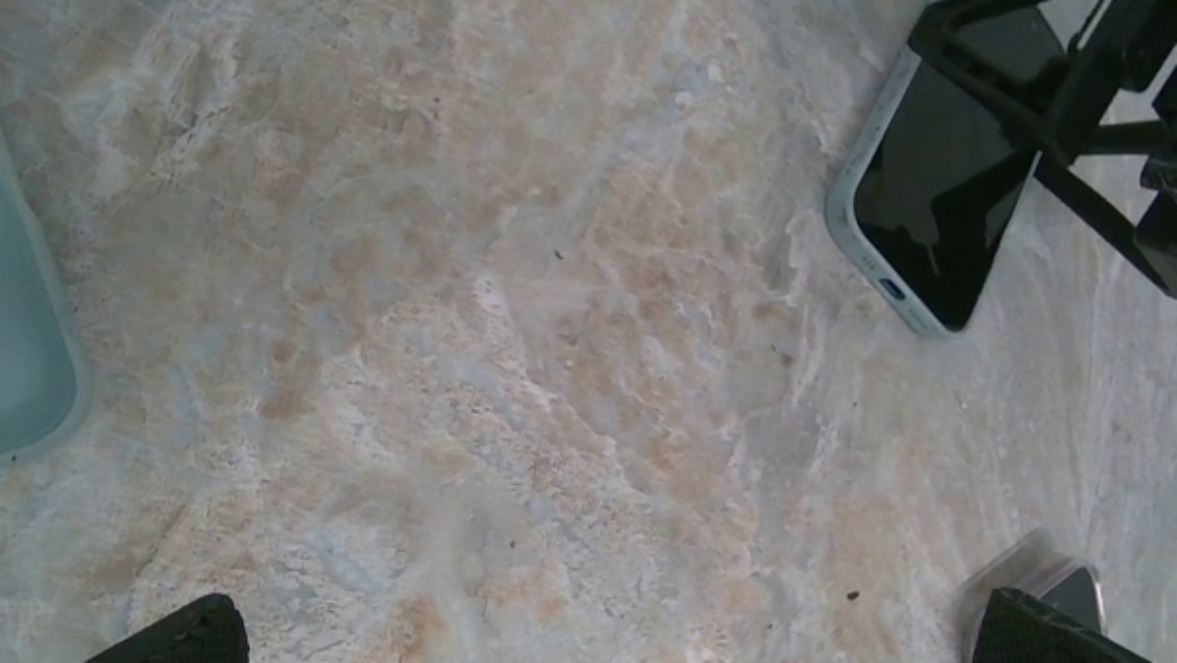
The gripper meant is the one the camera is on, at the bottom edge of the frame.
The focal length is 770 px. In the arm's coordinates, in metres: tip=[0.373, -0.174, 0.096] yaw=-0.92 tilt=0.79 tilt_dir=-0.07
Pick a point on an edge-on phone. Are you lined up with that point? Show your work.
Edge-on phone: at (924, 240)
Where the gripper would land, going straight down: (389, 549)
Gap right in the image ≈ 0.178 m
Gap up in the image ≈ 0.089 m
Image right, in the arm's axes = (cos(yaw), sin(yaw)) = (cos(-0.92), sin(-0.92)) = (0.606, -0.796)
Image up, in the arm's axes = (-sin(yaw), cos(yaw)) = (0.796, 0.606)
Move = gap right * image right + gap up * image up = 0.178 * (0.606, -0.796) + 0.089 * (0.796, 0.606) = (0.179, -0.088) m
Goal = tip + move = (0.373, -0.174) + (0.179, -0.088) = (0.552, -0.262) m
Length of the move = sqrt(0.179^2 + (-0.088)^2) = 0.199 m
Lined up (within 0.02 m)? 0.199 >= 0.02, so no
